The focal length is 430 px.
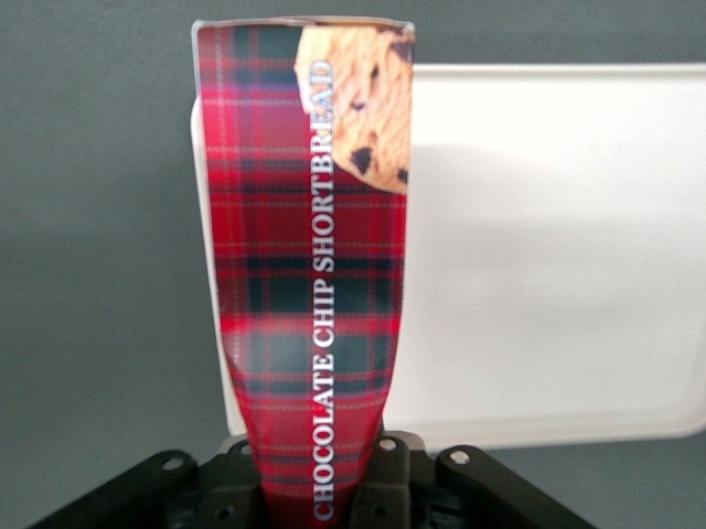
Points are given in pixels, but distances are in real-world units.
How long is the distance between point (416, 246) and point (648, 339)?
198 mm

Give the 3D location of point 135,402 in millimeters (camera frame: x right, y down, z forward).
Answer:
(-164, 99, 316)

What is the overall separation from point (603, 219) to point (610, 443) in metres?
0.194

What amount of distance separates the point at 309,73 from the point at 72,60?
242 mm

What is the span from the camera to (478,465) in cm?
10.4

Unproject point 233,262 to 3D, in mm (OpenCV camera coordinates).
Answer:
(-24, -1, 85)

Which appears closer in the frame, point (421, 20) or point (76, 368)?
point (421, 20)

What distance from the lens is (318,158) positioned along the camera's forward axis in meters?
0.079

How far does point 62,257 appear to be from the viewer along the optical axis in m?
0.278

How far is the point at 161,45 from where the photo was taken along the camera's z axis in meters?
0.243

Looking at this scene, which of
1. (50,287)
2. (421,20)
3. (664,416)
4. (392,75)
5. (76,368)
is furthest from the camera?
(664,416)

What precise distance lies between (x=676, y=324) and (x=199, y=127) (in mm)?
368

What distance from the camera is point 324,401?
0.090 metres

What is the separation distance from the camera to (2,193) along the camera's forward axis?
0.864 ft

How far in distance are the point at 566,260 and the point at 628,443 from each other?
180 mm

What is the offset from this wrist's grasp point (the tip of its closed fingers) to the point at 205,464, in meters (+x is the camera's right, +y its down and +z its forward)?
(-0.030, 0.002, -0.045)

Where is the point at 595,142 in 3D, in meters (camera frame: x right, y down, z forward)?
(0.156, -0.083, 0.277)

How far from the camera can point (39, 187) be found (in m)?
0.263

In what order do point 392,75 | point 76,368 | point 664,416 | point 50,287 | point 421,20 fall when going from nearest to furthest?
point 392,75 < point 421,20 < point 50,287 < point 76,368 < point 664,416

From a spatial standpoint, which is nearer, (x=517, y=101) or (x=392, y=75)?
(x=392, y=75)

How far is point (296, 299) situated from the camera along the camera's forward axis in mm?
86

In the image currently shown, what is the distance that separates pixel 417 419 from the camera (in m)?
0.334

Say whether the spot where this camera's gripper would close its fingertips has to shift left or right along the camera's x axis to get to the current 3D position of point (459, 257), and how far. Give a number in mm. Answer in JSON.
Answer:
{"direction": "right", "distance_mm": 83}

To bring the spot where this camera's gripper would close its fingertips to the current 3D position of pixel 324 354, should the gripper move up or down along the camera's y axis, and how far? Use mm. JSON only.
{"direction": "up", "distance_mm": 35}

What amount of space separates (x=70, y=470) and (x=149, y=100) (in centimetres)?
28.6

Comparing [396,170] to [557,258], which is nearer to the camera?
[396,170]

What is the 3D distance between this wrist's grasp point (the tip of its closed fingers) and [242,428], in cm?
19.4
